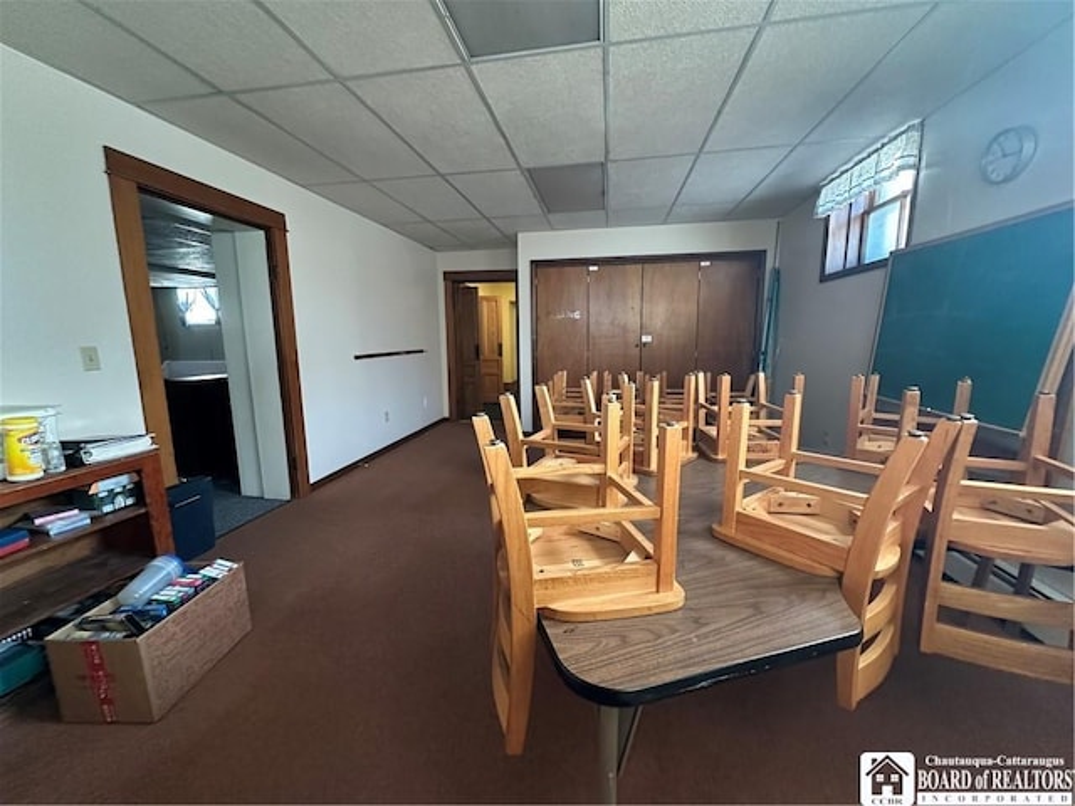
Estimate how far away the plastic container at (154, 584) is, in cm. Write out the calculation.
Edge pixels: (118, 606), (179, 558)
Physical size: about 28.5 cm
Size in pixels = sqrt((179 - 118)^2 + (606 - 558)^2) = 78 px
Focal length: about 410 px
Distance from the camera = focal length * physical size / size in pixels = 410 * 28.5 / 78 = 149.8 cm
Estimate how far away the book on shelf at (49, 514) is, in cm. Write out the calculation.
Edge pixels: (18, 522), (73, 505)
Physical size: about 22.2 cm
Size in pixels = sqrt((73 - 18)^2 + (522 - 505)^2) = 58 px
Distance from the camera = focal length * physical size / size in pixels = 410 * 22.2 / 58 = 156.9 cm
